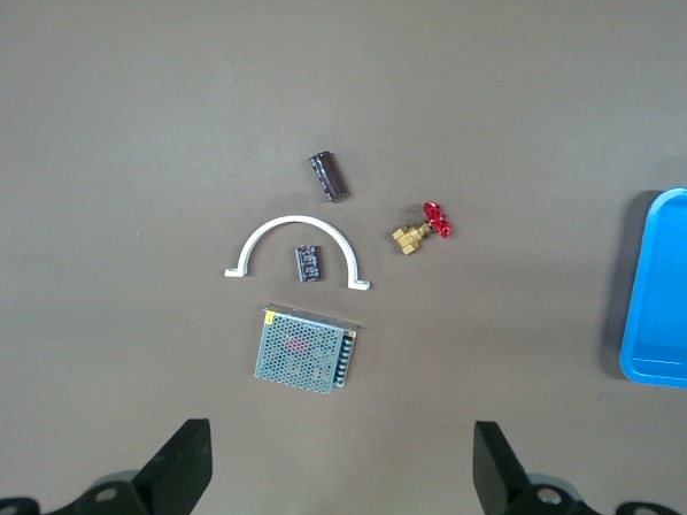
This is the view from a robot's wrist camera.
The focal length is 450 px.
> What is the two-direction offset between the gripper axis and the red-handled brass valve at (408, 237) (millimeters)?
right by 60 mm and up by 77 mm
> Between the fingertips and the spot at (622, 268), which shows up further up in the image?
the spot at (622, 268)
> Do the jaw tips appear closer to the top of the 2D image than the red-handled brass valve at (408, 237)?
no
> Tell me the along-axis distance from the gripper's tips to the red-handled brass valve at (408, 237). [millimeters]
434 mm
